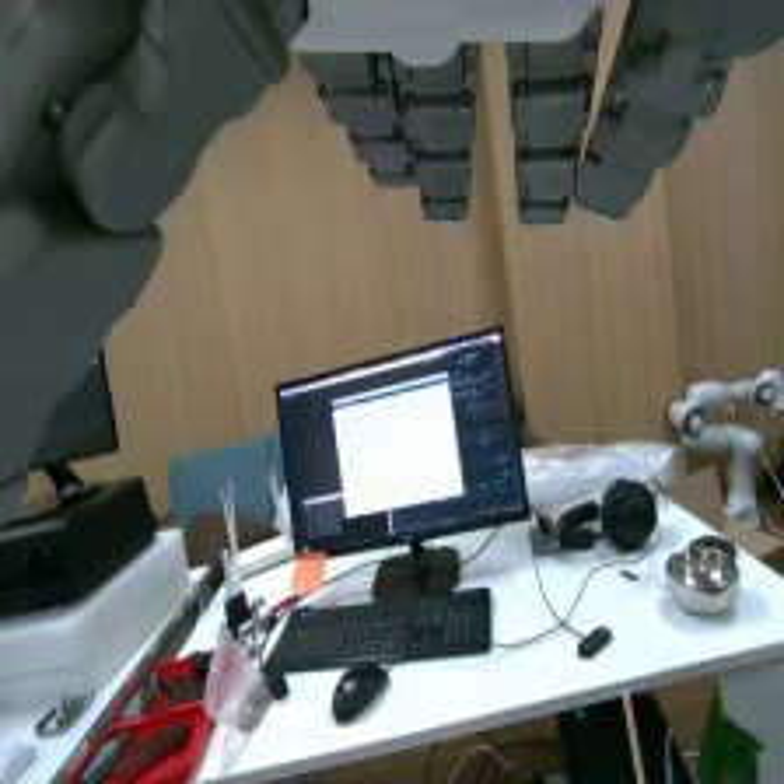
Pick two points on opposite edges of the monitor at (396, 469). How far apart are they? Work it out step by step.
Physical size: about 53.8 cm
Opposite edges: (287, 485), (519, 453)
Size in the image = sqrt((519 - 287)^2 + (485 - 453)^2) = 234 px
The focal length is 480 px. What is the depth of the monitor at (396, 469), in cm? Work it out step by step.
Depth = focal length * physical size / size in the image = 480 * 53.8 / 234 = 110.4 cm
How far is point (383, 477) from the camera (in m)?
1.096
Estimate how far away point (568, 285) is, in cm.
249.7
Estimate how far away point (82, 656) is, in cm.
98.7
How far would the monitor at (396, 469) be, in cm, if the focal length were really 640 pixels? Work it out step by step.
Depth = focal length * physical size / size in the image = 640 * 53.8 / 234 = 147.1 cm
